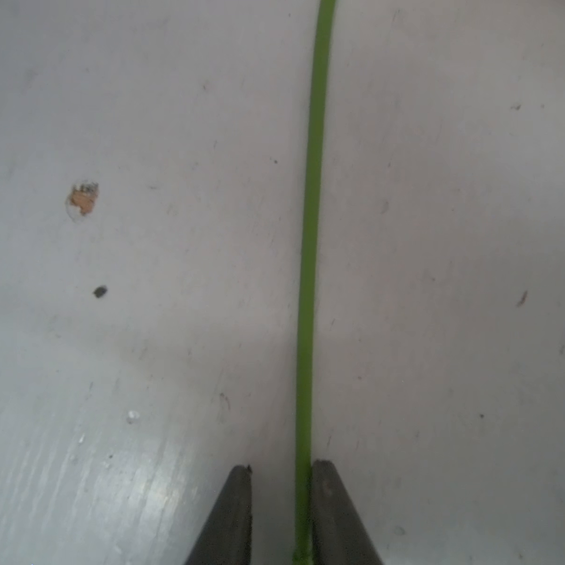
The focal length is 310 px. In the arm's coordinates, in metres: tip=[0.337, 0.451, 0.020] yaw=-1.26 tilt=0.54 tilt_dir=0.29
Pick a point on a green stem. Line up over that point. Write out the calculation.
Green stem: pixel (303, 369)
Where the gripper would land: (264, 472)
Error right in the image ~ 0.011 m
Error up in the image ~ 0.029 m
Image right, in the arm's axes = (cos(yaw), sin(yaw)) = (cos(-1.26), sin(-1.26)) = (0.306, -0.952)
Image up, in the arm's axes = (-sin(yaw), cos(yaw)) = (0.952, 0.306)
Move = error right * image right + error up * image up = 0.011 * (0.306, -0.952) + 0.029 * (0.952, 0.306) = (0.031, -0.002) m
Target = tip + move = (0.337, 0.451) + (0.031, -0.002) = (0.368, 0.449) m
Distance to move = sqrt(0.031**2 + (-0.002)**2) = 0.031 m
Lined up before the move (within 0.02 m)? 0.031 >= 0.02, so no
